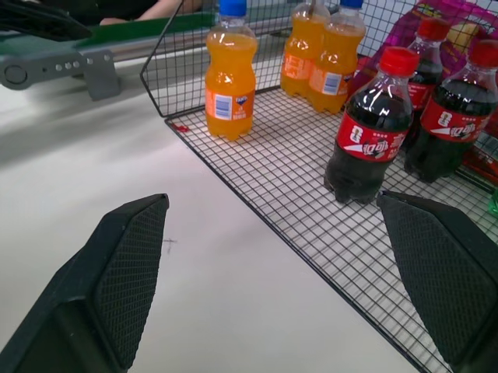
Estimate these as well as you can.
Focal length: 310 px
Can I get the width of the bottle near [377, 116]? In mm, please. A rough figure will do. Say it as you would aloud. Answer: Fifty-eight millimetres.
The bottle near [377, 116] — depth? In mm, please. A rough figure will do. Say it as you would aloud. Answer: Two hundred sixty-four millimetres.
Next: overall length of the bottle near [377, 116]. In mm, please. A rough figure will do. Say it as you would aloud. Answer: One hundred fifty-five millimetres.
